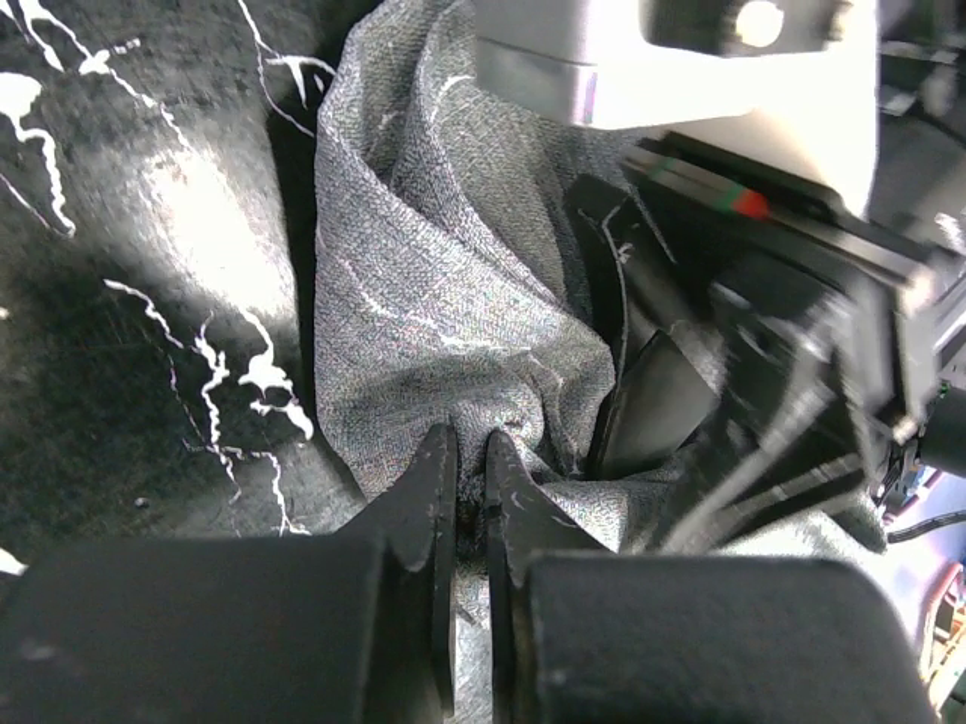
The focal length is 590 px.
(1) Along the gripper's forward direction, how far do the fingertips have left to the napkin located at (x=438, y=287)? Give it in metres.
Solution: That'd be 0.020 metres.
